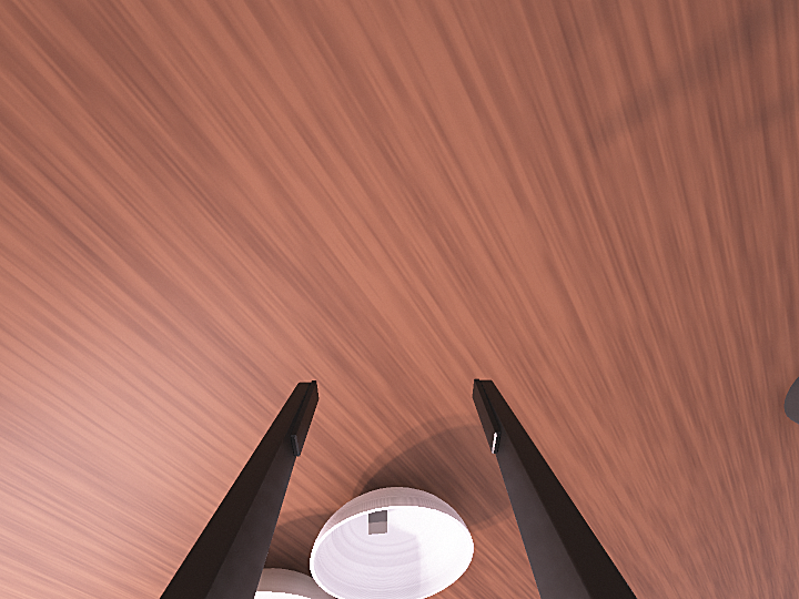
Operator: Tell me the along-axis distance from the gripper's tips to the spot at 760,272. [inches] Round it. Write numbers in words.
Robot: Four inches.
Operator: How far does the TCP still need to travel forward to reach the level of the bowl at pixel 395,556? [inches] Round it. Write numbers in words.
Robot: Three inches.
Operator: Please estimate how far the spot at 26,251 lies ahead of the gripper tips along its pointing axis. [inches] Round it. Write numbers in words.
Robot: Three inches.
Operator: Does the block at pixel 377,523 sit on the left-hand side of the gripper in this picture? (Y/N)
Robot: Y.
Operator: What lateral offset separates the spot at 537,420 from the gripper's fingertips? [inches] Round it. Write numbers in words.
Robot: Right five inches.
